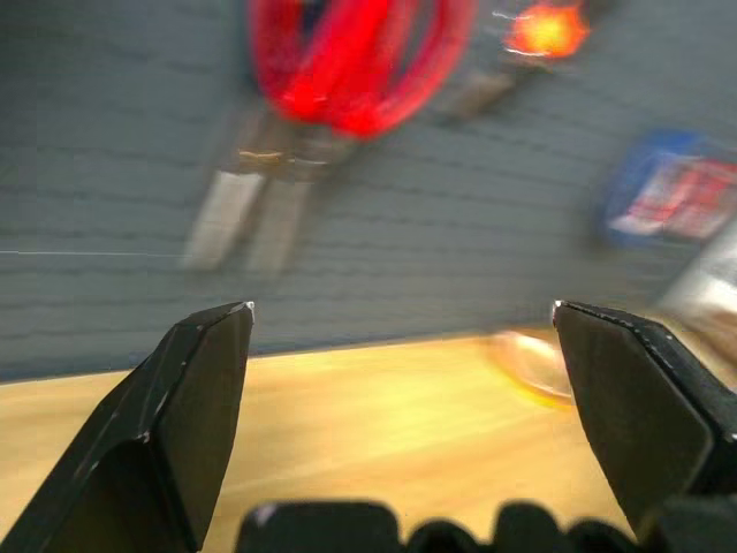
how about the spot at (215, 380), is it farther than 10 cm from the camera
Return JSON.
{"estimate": false}
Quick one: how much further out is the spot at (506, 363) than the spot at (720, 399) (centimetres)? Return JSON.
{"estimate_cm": 39.7}
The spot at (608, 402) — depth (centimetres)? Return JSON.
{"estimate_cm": 8.3}
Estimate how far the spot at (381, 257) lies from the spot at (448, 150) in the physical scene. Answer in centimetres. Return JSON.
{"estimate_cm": 9.6}
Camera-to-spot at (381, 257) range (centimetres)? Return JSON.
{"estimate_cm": 36.0}
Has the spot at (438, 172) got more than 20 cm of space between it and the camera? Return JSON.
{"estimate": true}
